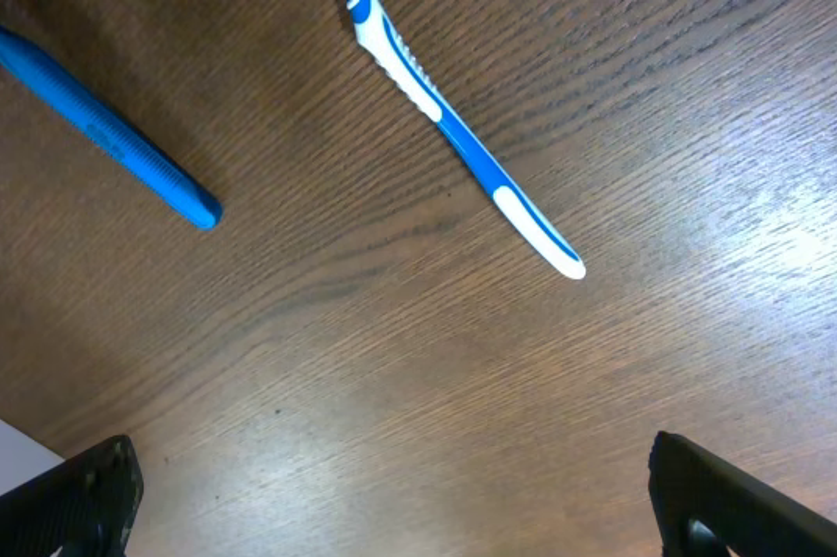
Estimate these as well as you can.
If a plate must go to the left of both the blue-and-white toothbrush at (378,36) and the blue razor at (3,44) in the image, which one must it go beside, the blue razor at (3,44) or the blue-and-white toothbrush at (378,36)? the blue razor
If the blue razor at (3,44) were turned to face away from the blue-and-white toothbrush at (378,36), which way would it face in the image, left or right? left
